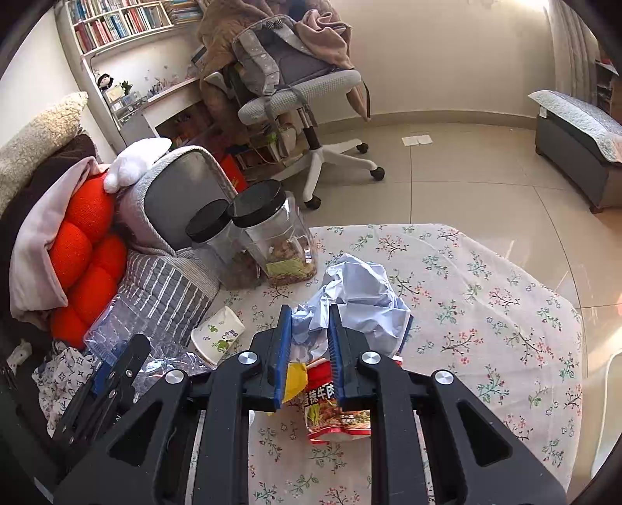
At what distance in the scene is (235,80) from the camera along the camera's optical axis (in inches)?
32.73

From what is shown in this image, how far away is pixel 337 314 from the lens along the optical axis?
4.45 inches

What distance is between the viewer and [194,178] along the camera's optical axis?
16.85 inches

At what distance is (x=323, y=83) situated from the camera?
0.661m

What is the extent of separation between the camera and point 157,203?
36.0 cm

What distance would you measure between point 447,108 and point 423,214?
1.021 metres

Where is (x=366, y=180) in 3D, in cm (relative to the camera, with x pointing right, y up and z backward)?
(24.8, 33.4, -102.9)

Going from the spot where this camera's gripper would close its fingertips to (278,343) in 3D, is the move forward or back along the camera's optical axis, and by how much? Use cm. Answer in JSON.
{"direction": "back", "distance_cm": 4.0}

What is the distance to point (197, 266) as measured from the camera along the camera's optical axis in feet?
1.383

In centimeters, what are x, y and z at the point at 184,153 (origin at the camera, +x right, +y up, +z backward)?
(-24.9, 19.8, -39.6)

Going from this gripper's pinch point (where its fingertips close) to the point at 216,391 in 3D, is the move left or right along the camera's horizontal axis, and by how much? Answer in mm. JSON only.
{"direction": "left", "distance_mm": 29}

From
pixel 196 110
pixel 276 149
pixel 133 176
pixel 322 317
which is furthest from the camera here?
pixel 276 149

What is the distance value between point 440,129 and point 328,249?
1.288 m

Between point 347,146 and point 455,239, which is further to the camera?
point 347,146

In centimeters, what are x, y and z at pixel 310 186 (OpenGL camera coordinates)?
(-0.4, 28.5, -98.7)

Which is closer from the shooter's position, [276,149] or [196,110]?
[196,110]

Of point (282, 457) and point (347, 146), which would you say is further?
point (347, 146)

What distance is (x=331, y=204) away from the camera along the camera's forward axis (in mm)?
981

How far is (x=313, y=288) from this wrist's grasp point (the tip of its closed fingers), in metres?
0.268

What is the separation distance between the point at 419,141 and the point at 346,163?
0.510 metres

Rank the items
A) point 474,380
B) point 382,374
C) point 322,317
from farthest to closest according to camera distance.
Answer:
point 474,380
point 322,317
point 382,374

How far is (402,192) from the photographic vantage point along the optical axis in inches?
35.08

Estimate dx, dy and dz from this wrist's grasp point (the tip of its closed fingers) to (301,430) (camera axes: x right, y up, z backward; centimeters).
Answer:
(-1.4, -18.9, -11.5)

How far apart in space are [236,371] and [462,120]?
5.724 ft

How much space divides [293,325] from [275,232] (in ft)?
0.787

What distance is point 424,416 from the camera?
0.199 feet

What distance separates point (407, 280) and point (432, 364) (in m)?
0.136
